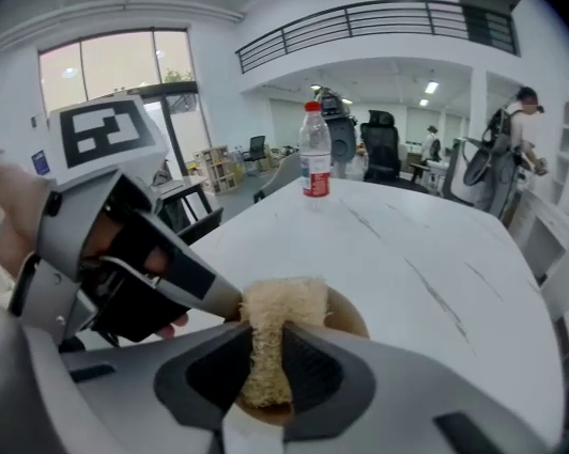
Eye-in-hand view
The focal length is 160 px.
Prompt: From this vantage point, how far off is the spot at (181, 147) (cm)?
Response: The camera is 333.8 cm from the spot at (181, 147).

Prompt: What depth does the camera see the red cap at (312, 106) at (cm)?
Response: The depth is 27.4 cm.

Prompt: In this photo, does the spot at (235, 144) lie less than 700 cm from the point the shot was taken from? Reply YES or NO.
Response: YES

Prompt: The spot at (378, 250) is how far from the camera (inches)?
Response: 9.7 in.

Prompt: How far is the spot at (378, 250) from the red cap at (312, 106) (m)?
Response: About 0.285 m.

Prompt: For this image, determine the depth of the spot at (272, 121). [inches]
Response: It's 184.7 in away.

